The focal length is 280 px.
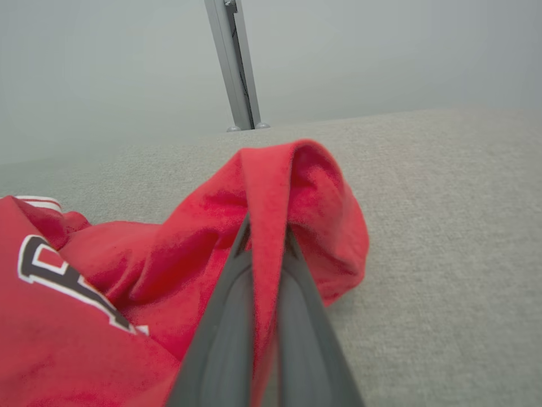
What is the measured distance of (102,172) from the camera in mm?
309

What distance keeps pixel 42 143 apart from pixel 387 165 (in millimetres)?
858

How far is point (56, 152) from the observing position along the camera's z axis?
723 mm

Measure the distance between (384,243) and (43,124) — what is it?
0.845m

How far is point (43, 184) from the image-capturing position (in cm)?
30.8

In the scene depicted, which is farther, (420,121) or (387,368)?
(420,121)

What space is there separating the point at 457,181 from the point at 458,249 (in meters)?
0.073

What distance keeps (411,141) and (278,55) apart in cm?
37.8

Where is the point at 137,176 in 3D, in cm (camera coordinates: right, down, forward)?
(-14.0, -2.9, 28.7)

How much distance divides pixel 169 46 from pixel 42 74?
0.313 metres

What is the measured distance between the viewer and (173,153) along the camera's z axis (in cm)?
32.2

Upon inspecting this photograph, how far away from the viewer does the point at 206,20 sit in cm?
51.2

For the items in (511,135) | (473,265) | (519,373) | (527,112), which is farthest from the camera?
(527,112)

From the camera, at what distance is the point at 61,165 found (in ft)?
1.154

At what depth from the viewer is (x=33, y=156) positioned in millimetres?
736

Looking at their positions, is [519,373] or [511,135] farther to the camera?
[511,135]

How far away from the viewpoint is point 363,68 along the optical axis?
1.789 ft

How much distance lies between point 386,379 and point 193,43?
0.609 m

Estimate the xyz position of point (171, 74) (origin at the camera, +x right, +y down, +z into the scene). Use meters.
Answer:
(-0.210, -0.274, 0.578)

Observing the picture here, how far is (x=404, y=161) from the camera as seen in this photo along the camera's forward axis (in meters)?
0.242

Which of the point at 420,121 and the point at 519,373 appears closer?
the point at 519,373

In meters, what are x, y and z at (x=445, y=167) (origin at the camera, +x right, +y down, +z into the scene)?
(0.145, -0.030, 0.228)

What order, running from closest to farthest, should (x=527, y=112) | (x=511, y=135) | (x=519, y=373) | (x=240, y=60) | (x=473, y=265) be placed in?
1. (x=519, y=373)
2. (x=473, y=265)
3. (x=511, y=135)
4. (x=527, y=112)
5. (x=240, y=60)
